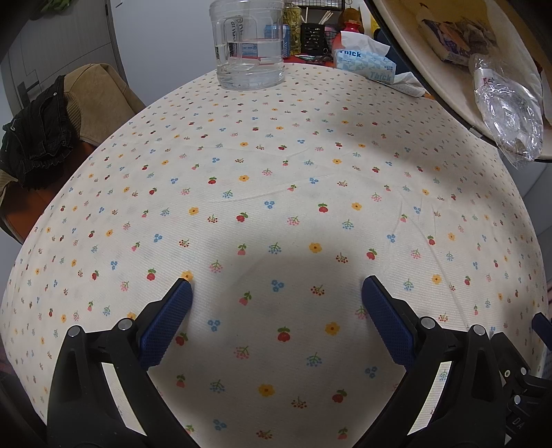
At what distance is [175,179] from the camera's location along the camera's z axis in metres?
0.172

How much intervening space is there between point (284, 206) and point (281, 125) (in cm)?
11.9

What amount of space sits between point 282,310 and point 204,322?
44mm

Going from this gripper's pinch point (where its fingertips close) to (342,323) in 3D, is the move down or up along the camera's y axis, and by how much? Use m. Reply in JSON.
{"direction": "down", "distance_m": 0.022}

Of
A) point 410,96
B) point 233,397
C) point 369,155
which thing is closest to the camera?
point 233,397

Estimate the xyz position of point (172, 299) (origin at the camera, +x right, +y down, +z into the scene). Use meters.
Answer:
(-0.050, 0.038, 0.088)

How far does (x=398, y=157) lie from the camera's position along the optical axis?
18.7 centimetres

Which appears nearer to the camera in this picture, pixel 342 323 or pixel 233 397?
pixel 233 397

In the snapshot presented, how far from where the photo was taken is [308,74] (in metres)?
0.359

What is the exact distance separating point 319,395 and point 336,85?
422mm

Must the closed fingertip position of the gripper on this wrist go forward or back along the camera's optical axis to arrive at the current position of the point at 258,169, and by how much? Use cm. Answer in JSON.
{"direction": "forward", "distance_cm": 4.4}

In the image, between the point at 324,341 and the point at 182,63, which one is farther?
the point at 182,63

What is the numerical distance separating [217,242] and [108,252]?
0.311 ft

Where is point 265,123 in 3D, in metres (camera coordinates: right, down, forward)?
(-0.013, -0.111, 0.224)

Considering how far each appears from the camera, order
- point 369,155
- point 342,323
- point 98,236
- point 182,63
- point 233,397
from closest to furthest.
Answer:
point 233,397, point 342,323, point 98,236, point 369,155, point 182,63

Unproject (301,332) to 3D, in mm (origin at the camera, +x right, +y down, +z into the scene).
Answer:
(13, 59, 101)

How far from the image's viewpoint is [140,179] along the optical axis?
0.176 meters

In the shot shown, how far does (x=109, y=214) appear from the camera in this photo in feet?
0.493

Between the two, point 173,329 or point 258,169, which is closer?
point 173,329

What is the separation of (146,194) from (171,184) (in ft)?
0.085

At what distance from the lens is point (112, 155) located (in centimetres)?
20.9

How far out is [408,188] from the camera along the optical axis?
0.161 meters

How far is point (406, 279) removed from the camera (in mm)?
115

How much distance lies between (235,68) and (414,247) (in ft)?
1.125

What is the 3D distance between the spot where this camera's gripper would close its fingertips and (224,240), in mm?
40

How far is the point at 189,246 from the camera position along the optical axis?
0.132 m

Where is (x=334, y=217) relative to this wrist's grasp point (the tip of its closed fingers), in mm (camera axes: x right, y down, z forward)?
(40, -37, 14)
